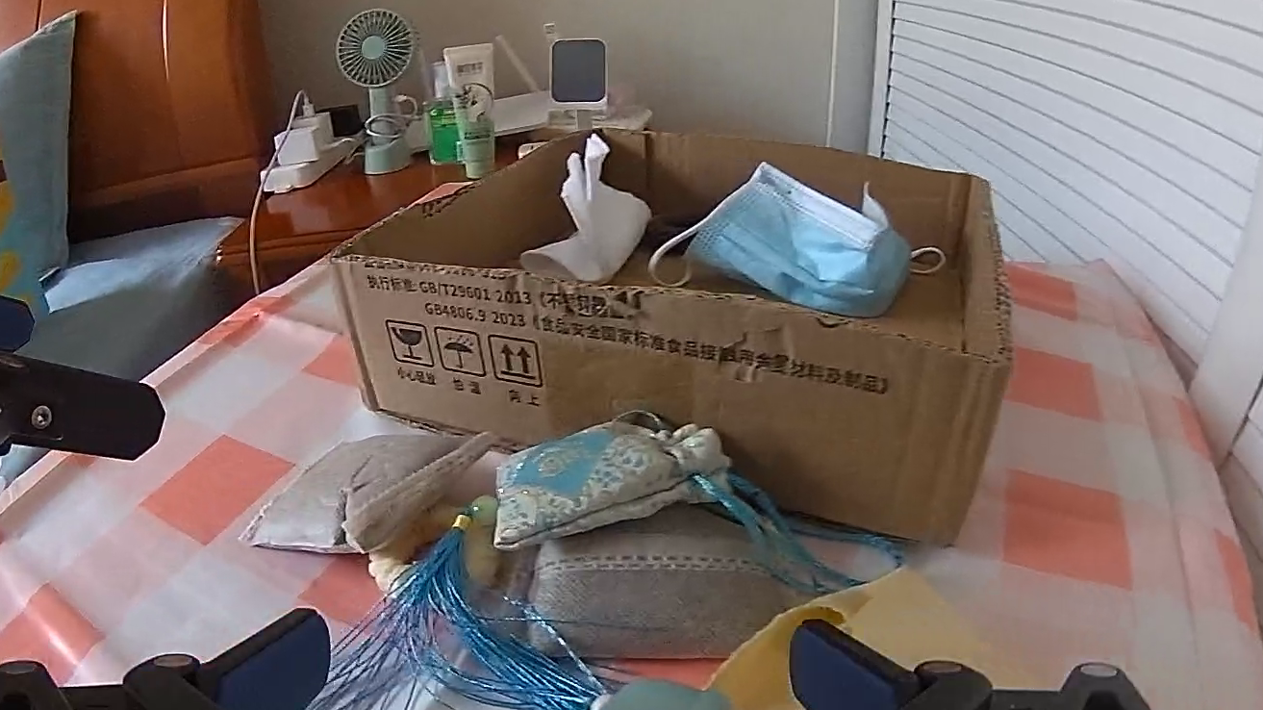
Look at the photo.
**Question:** To tow the cardboard box at (862, 421) toward the nearer side edge of the picture, do you pull it left?
**Answer:** No.

**Question:** If you cropped rows off the bottom of the photo one at a time, which of the grey pouch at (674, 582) or the blue face mask would disappear first?
**Answer:** The grey pouch.

**Question:** If the arm drove the camera straight at either of the blue face mask or the grey pouch at the same speed, which would leave more time to stop before impact?
**Answer:** The blue face mask.

**Question:** Right or left: which direction should I push the cardboard box at (862, 421) to close its gap with the photo's centre line?
**Answer:** Left.

